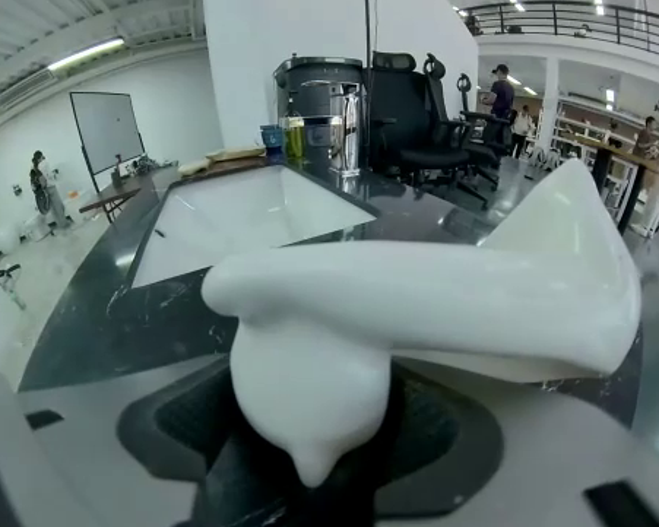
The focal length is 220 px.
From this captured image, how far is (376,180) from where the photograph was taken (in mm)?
421

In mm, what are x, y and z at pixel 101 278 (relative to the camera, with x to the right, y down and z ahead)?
(-249, 22, 169)

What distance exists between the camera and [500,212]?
67.88 inches

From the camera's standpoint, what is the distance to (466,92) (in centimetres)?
181.0

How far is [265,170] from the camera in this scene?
589 mm

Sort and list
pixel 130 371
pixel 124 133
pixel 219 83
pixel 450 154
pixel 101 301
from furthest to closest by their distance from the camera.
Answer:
pixel 124 133 > pixel 450 154 > pixel 219 83 > pixel 101 301 > pixel 130 371

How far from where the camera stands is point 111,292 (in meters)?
0.155

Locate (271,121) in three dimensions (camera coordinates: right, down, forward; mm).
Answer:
(-330, -842, 1125)

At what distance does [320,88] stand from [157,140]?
3.794 metres

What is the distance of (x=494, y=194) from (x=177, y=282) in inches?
107.70

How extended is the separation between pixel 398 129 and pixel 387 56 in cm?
62.0

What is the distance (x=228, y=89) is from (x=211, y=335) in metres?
1.391

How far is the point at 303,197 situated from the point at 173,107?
14.859 ft

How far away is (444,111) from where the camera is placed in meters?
1.484

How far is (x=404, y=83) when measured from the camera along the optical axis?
1333 mm

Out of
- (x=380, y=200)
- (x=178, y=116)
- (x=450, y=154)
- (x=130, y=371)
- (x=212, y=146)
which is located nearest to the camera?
(x=130, y=371)

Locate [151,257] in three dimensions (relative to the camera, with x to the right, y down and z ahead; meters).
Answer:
(-0.235, -0.004, 0.237)

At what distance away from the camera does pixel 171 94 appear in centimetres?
270.7

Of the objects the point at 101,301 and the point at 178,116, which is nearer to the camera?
the point at 101,301

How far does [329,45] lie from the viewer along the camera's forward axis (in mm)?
1187

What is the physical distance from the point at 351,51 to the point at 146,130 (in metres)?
3.888

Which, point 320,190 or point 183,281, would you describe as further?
point 320,190
